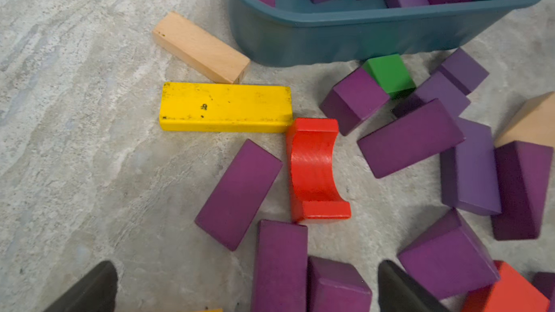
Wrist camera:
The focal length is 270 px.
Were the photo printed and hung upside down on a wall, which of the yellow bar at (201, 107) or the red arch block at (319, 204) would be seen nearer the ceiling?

The red arch block

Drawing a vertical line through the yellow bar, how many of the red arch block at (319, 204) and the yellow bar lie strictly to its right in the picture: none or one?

One

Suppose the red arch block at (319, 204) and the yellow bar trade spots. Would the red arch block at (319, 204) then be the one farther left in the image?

Yes

